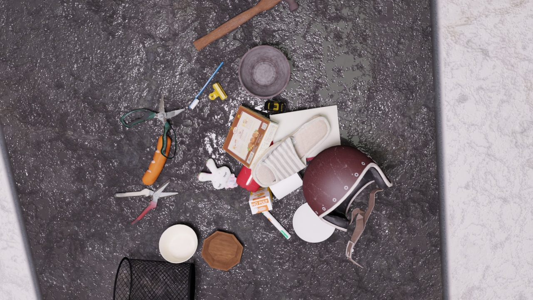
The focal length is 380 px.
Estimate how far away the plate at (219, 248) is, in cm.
120.8
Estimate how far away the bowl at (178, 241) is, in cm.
117.3
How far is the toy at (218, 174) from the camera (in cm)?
116.1
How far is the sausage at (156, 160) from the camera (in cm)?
115.6
